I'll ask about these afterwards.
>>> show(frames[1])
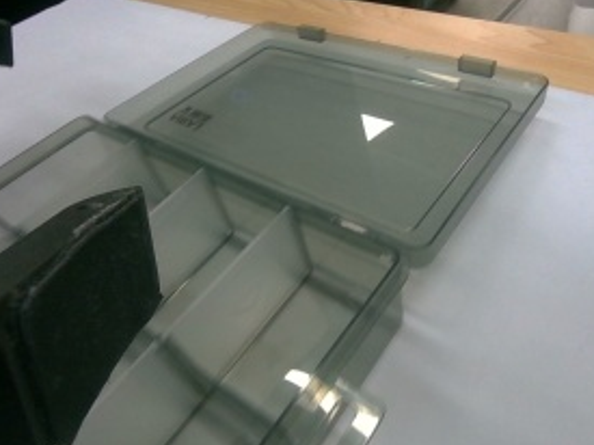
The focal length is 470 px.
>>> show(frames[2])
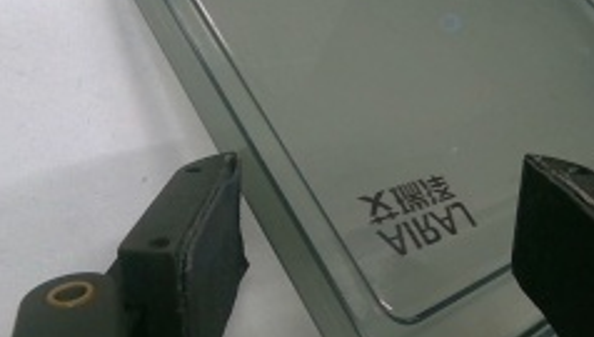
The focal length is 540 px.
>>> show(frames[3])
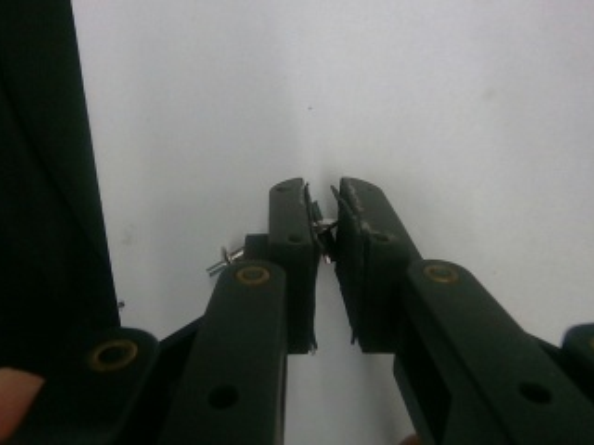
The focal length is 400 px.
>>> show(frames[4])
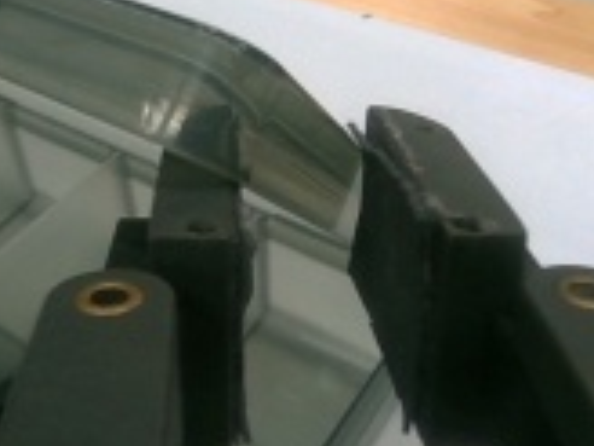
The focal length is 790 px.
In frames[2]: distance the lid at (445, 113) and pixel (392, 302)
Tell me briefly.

Close to 2.8 inches.

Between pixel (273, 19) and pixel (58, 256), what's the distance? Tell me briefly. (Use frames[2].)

About 3.2 inches, straight-line.

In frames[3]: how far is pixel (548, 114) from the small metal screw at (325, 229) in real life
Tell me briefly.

My estimate is 2.7 inches.

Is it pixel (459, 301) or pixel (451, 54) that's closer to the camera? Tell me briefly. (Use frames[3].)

Looks like pixel (459, 301).

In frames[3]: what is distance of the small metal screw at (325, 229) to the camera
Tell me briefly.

It's about 3.9 inches away.

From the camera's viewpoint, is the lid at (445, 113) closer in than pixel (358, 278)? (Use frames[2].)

nope

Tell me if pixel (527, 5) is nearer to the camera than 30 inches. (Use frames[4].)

yep

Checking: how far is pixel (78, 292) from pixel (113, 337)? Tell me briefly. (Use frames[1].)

~0.4 inches

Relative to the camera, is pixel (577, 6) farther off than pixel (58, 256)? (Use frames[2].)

yep

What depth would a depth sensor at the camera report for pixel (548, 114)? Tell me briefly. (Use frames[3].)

I'd say 4.3 inches.

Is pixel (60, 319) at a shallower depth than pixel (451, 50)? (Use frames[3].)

nope

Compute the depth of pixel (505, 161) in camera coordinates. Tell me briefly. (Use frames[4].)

Pixel (505, 161) sits about 11.3 inches away.

